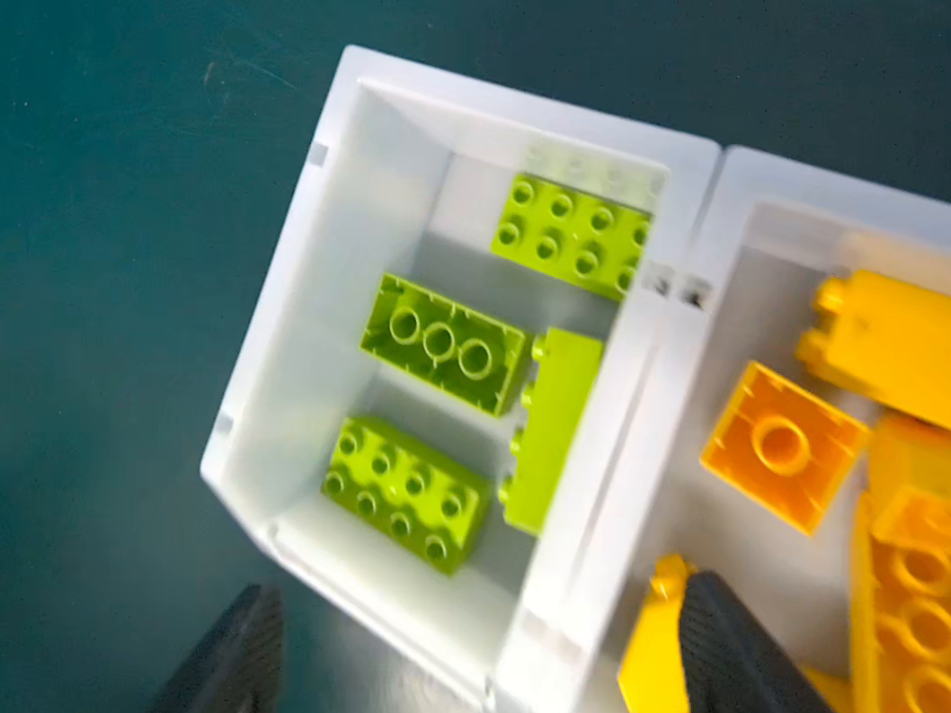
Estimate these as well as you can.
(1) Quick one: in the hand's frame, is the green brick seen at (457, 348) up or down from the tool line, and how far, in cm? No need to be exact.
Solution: Down by 4 cm.
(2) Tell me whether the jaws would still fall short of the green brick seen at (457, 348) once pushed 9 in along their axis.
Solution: No.
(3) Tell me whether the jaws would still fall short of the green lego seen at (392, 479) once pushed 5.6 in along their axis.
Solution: No.
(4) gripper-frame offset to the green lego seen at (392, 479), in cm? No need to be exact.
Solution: Left by 2 cm, down by 9 cm, forward by 11 cm.
